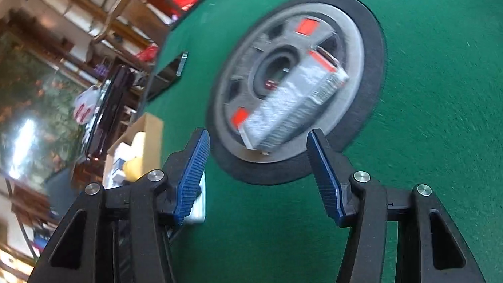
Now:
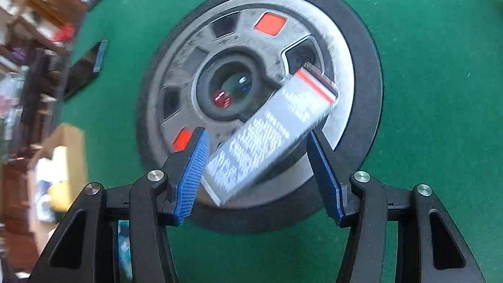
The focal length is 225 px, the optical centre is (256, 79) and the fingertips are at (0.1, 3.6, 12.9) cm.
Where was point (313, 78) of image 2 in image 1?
[320, 55]
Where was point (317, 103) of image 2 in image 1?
[322, 72]
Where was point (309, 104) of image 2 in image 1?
[315, 72]
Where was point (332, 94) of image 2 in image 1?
[332, 65]
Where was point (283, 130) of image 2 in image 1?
[297, 91]
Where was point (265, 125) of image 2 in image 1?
[286, 89]
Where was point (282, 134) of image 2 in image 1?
[295, 93]
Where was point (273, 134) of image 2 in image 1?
[290, 93]
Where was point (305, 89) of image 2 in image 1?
[315, 63]
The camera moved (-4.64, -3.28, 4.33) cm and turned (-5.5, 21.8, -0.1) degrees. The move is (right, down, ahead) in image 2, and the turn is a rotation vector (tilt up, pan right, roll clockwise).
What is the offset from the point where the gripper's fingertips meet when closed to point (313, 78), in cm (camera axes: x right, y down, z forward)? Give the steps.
Match in image 1: (320, 55)
Lens distortion: small
Corrected for the turn = (320, 55) rotated by (5.5, -21.8, 0.1) degrees = (233, 34)
Disparity in x = 233 - 313 = -80 px
Pixels from centre = 233 - 256 = -23 px
Depth = (focal length * move right - pixels from centre * move ahead) / disparity = (225 * (-4.64) - (-23) * 4.33) / (-80) = (-1044 - (-99.59)) / (-80) = -944.41 / (-80) = 11.8 cm
Right of the camera = (x - centre x) * depth / focal length = (313 - 256) * 11.8 / 225 = 3.0 cm
Down from the camera = (y - centre y) * depth / focal length = (78 - 79) * 11.8 / 225 = -0.1 cm
From the fingertips = (right, down, depth) - fingertips = (3.0, -0.1, 11.8) - (0.1, 3.6, 12.9) = (2.9, -3.7, -1.1) cm
Between the fingers? no
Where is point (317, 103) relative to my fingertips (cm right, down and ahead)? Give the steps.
Match in image 1: (322, 72)
Lens distortion: small
Corrected for the turn = (322, 72) rotated by (5.5, -21.8, 0.1) degrees = (235, 51)
Disparity in x = 235 - 317 = -82 px
Pixels from centre = 235 - 256 = -21 px
Depth = (focal length * move right - pixels from centre * move ahead) / disparity = (225 * (-4.64) - (-21) * 4.33) / (-82) = (-1044 - (-90.93)) / (-82) = -953.07 / (-82) = 11.6 cm
Right of the camera = (x - centre x) * depth / focal length = (317 - 256) * 11.6 / 225 = 3.1 cm
Down from the camera = (y - centre y) * depth / focal length = (103 - 79) * 11.6 / 225 = 1.2 cm
From the fingertips = (right, down, depth) - fingertips = (3.1, 1.2, 11.6) - (0.1, 3.6, 12.9) = (3.0, -2.4, -1.3) cm
Between the fingers? no
